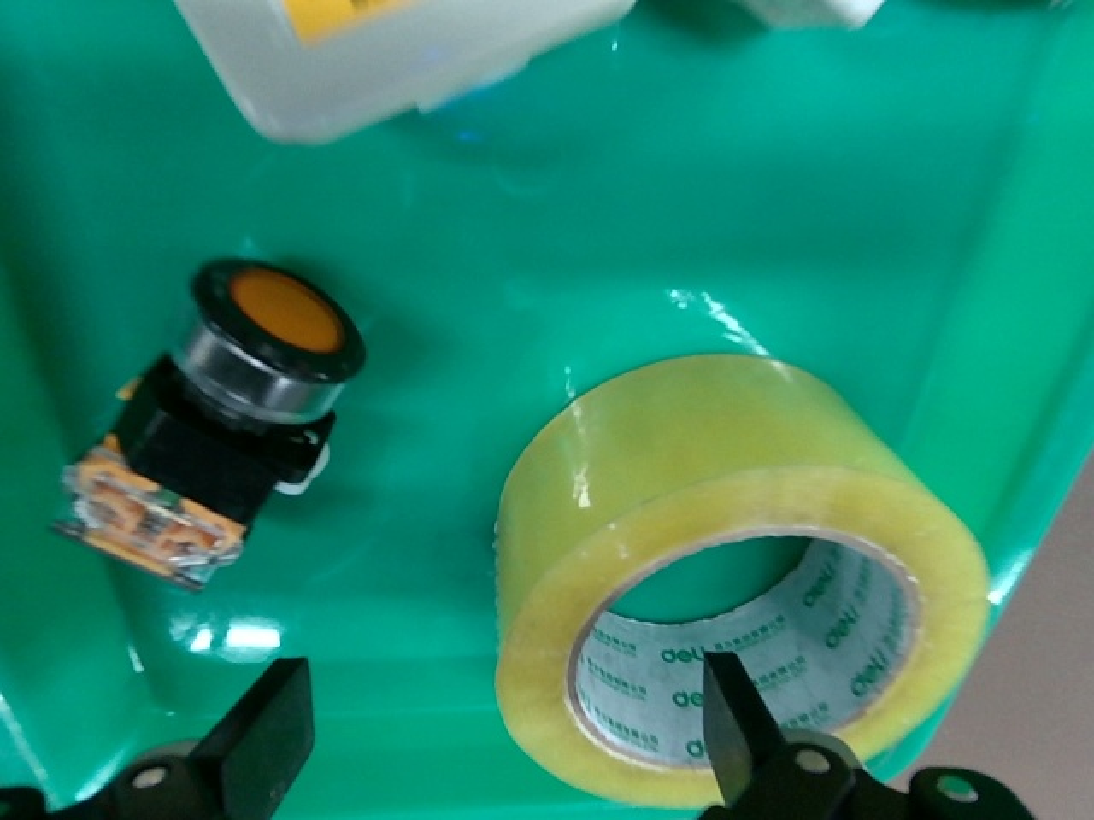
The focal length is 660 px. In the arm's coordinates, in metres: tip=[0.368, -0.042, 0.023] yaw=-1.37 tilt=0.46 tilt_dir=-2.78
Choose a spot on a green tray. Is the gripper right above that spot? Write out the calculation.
Green tray: pixel (860, 205)
Going straight down, the gripper lands at: (511, 667)
Offset right in the picture ≈ 0.083 m
Offset up in the picture ≈ 0.102 m
Picture right, in the arm's axes = (cos(yaw), sin(yaw)) = (cos(-1.37), sin(-1.37)) = (0.199, -0.980)
Picture up, in the arm's axes = (-sin(yaw), cos(yaw)) = (0.980, 0.199)
Move = offset right · picture right + offset up · picture up = 0.083 · (0.199, -0.980) + 0.102 · (0.980, 0.199) = (0.116, -0.061) m
Target = tip + move = (0.368, -0.042) + (0.116, -0.061) = (0.484, -0.103) m
Distance to move = √(0.116² + (-0.061)²) = 0.131 m
Lined up (within 0.02 m)? 0.131 ≥ 0.02, so no
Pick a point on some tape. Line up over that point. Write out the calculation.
Tape: pixel (693, 453)
Going straight down, the gripper lands at: (511, 667)
Offset right in the picture ≈ 0.039 m
Offset up in the picture ≈ 0.066 m
Picture right, in the arm's axes = (cos(yaw), sin(yaw)) = (cos(-1.37), sin(-1.37)) = (0.199, -0.980)
Picture up, in the arm's axes = (-sin(yaw), cos(yaw)) = (0.980, 0.199)
Move = offset right · picture right + offset up · picture up = 0.039 · (0.199, -0.980) + 0.066 · (0.980, 0.199) = (0.072, -0.025) m
Target = tip + move = (0.368, -0.042) + (0.072, -0.025) = (0.440, -0.067) m
Distance to move = √(0.072² + (-0.025)²) = 0.076 m
Lined up to begin with (within 0.02 m)? 0.076 ≥ 0.02, so no
